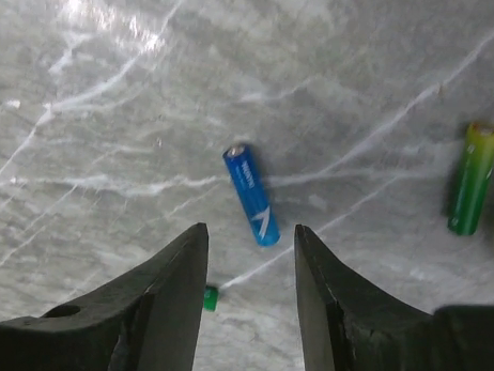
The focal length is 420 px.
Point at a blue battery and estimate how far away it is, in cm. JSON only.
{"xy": [237, 157], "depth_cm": 15.2}
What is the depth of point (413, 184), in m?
0.160
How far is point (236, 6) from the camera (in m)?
0.131
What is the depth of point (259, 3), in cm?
13.0
